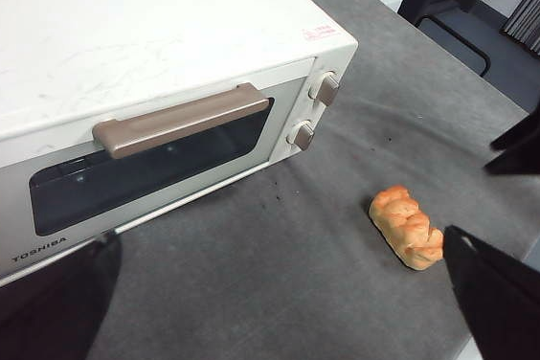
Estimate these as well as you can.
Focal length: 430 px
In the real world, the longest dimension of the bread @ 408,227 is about 4 inches.
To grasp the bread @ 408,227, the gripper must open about 2 inches.
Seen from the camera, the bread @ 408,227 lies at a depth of 20 inches.
